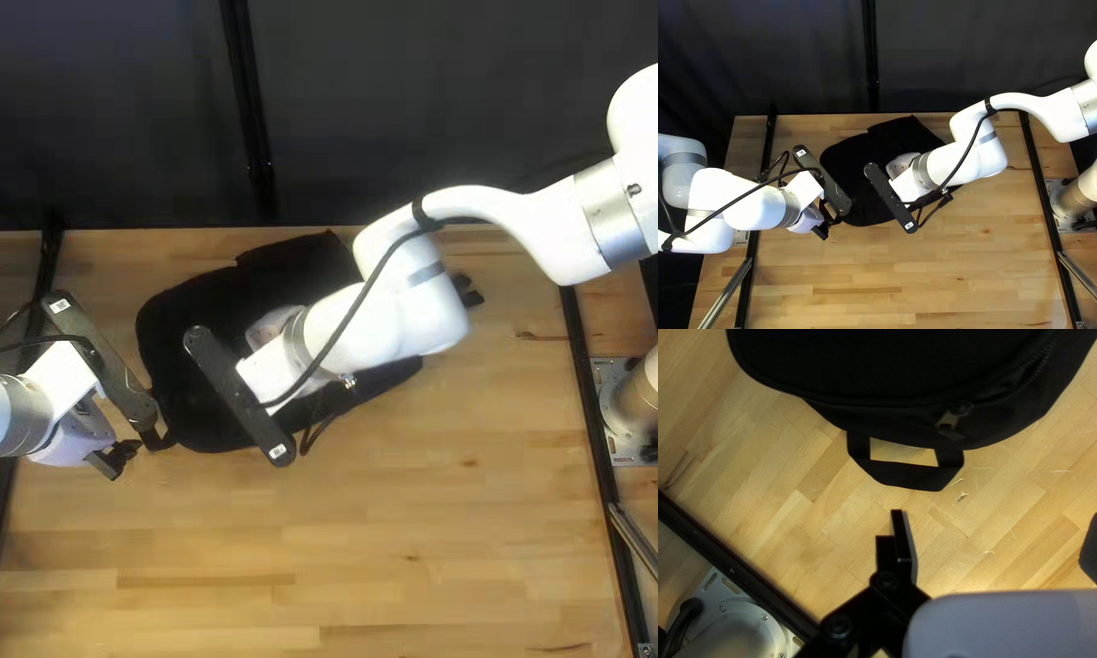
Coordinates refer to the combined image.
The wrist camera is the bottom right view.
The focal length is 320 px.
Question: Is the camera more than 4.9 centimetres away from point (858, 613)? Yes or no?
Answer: yes

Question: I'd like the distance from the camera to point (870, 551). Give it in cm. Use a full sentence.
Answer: Point (870, 551) sits 38.8 centimetres from the camera.

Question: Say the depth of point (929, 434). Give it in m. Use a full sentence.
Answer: The distance from the camera to point (929, 434) is 0.284 metres.

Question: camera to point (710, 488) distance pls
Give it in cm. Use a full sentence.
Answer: The camera sees point (710, 488) at a depth of 39.4 centimetres.

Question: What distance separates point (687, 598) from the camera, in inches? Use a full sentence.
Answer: Point (687, 598) lies at roughly 16.1 inches from the camera.

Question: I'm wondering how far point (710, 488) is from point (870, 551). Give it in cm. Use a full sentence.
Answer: The vector from point (870, 551) to point (710, 488) has a length of 21.6 centimetres.

